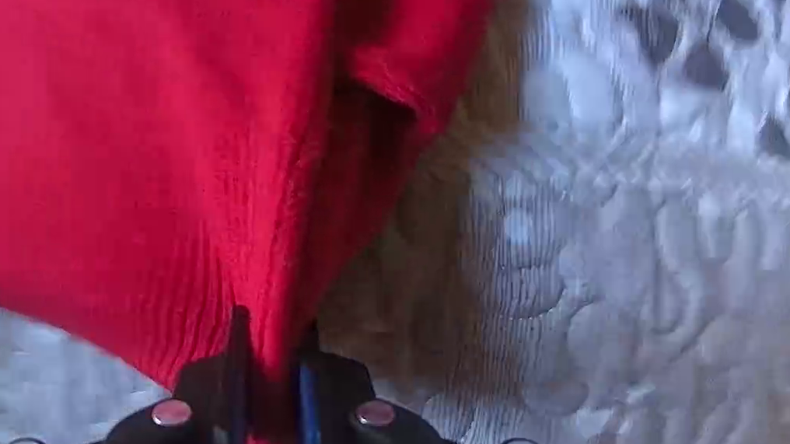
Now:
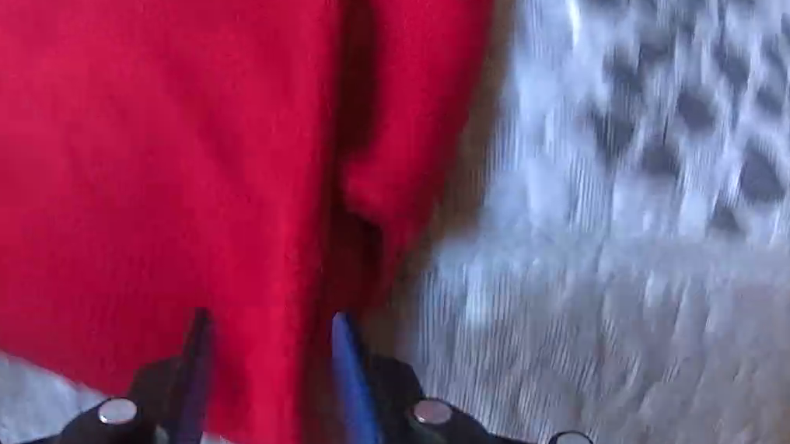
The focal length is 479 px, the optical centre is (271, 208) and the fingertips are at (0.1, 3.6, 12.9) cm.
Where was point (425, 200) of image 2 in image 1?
[448, 89]
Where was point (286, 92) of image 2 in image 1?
out of view
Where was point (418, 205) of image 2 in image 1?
[439, 91]
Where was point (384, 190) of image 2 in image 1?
[395, 70]
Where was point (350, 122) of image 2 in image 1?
[355, 12]
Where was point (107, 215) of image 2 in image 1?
[92, 136]
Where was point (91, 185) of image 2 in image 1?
[75, 108]
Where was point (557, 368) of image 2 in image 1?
[612, 295]
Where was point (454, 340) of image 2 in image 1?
[493, 260]
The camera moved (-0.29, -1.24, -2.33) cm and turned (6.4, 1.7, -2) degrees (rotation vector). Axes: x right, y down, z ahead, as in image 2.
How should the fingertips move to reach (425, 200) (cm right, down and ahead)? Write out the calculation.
Match in image 1: (448, 89)
Lens distortion: too large to triangulate
Estimated depth ≈ 15.6 cm
Right of the camera ≈ 5.2 cm
Down from the camera ≈ -0.3 cm
From the fingertips = (right, down, depth) − fingertips = (5.2, -0.3, 15.6) − (0.1, 3.6, 12.9) = (5.1, -3.9, 2.7) cm
Between the fingers? no
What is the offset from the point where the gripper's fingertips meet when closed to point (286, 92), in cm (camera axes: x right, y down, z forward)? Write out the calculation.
Match in image 1: out of view, so can't triangulate
Estimated depth ≈ 18.1 cm
Right of the camera = (x − centre x) × depth ÷ focal length = (286 − 271) × 18.1 ÷ 479 = 0.6 cm
Down from the camera = (y − centre y) × depth ÷ focal length = (92 − 208) × 18.1 ÷ 479 = -4.4 cm
From the fingertips = (right, down, depth) − fingertips = (0.6, -4.4, 18.1) − (0.1, 3.6, 12.9) = (0.5, -8.0, 5.2) cm
Between the fingers? no
